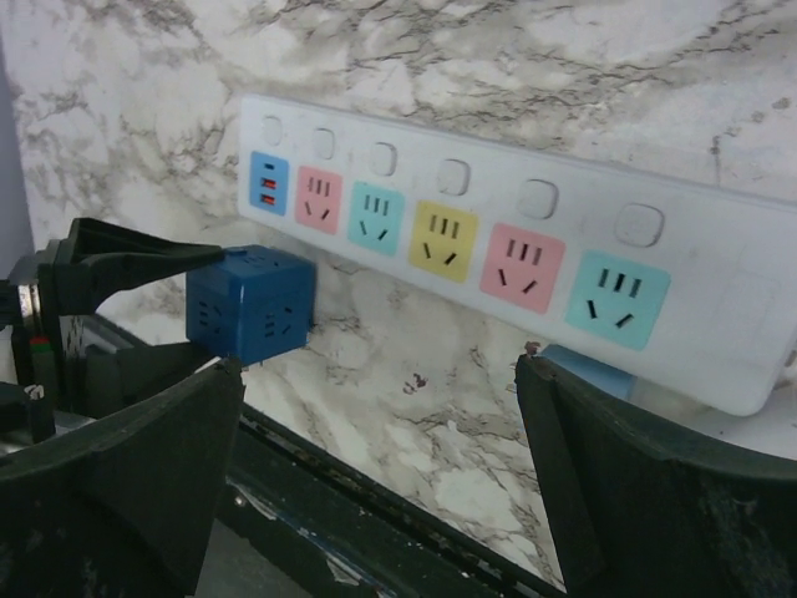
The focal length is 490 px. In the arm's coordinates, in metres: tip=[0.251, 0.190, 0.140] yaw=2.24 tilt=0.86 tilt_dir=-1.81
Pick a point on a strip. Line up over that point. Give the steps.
Strip: at (498, 243)
Going straight down, the gripper lands at: (511, 304)
Error right in the image: about -0.006 m
Error up in the image: about 0.028 m
Image right, in the arm's axes = (cos(yaw), sin(yaw)) = (cos(2.24), sin(2.24)) = (-0.620, 0.784)
Image up, in the arm's axes = (-sin(yaw), cos(yaw)) = (-0.784, -0.620)
Move = error right * image right + error up * image up = -0.006 * (-0.620, 0.784) + 0.028 * (-0.784, -0.620) = (-0.018, -0.022) m
Target = tip + move = (0.251, 0.190) + (-0.018, -0.022) = (0.233, 0.168) m
Distance to move = sqrt((-0.018)^2 + (-0.022)^2) = 0.028 m
Lined up before the move (within 0.02 m)? 0.028 >= 0.02, so no
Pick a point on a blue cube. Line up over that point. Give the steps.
Blue cube: at (249, 303)
Going straight down, the gripper lands at: (511, 304)
Error right in the image: about -0.152 m
Error up in the image: about -0.012 m
Image right, in the arm's axes = (cos(yaw), sin(yaw)) = (cos(2.24), sin(2.24)) = (-0.620, 0.784)
Image up, in the arm's axes = (-sin(yaw), cos(yaw)) = (-0.784, -0.620)
Move = error right * image right + error up * image up = -0.152 * (-0.620, 0.784) + (-0.012) * (-0.784, -0.620) = (0.104, -0.112) m
Target = tip + move = (0.251, 0.190) + (0.104, -0.112) = (0.355, 0.078) m
Distance to move = sqrt(0.104^2 + (-0.112)^2) = 0.153 m
Lined up before the move (within 0.02 m)? 0.153 >= 0.02, so no
